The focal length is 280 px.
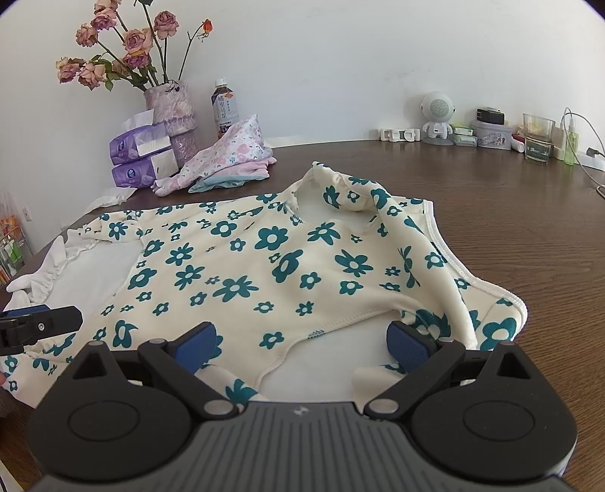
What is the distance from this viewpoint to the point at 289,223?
272mm

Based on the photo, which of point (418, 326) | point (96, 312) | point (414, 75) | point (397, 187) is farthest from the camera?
point (414, 75)

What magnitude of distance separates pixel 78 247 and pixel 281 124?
569 mm

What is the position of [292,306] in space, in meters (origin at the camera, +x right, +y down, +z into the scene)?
(-0.007, 0.034, 0.189)

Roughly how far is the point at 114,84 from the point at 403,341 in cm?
105.1

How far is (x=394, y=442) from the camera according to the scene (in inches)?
1.74

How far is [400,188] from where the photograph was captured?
35.9 centimetres

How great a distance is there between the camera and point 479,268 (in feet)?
0.65

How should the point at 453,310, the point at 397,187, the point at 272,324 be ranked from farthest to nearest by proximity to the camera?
the point at 397,187 → the point at 272,324 → the point at 453,310

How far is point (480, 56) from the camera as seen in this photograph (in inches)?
19.20

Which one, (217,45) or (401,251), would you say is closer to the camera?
(401,251)

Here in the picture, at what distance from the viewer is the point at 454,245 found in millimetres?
230

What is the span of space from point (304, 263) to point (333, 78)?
1.984 ft

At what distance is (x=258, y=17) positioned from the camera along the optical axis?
0.53m

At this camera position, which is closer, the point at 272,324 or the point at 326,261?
the point at 272,324

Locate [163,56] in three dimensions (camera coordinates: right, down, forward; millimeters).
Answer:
(-339, -487, 503)

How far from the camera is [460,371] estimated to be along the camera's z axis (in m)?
0.07

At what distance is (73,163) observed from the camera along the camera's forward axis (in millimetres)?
833

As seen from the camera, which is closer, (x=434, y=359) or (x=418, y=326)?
(x=434, y=359)

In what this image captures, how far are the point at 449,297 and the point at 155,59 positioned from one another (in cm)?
79.4

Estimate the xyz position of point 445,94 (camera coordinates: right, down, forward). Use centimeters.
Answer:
(36.9, -41.7, 57.4)

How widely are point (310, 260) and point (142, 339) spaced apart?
0.13 meters

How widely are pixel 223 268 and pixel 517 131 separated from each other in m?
0.77
